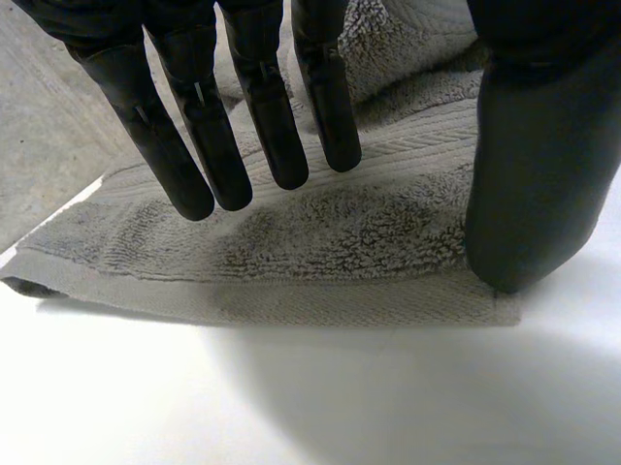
| depth to pixel (98, 123) | 52.3 cm. |
| depth to pixel (87, 79) | 50.7 cm. |
| depth to pixel (31, 24) | 46.2 cm. |
| depth to pixel (34, 119) | 47.8 cm. |
| depth to pixel (83, 110) | 51.0 cm. |
| depth to pixel (91, 107) | 51.5 cm. |
| pixel (17, 207) depth (from camera) | 48.1 cm. |
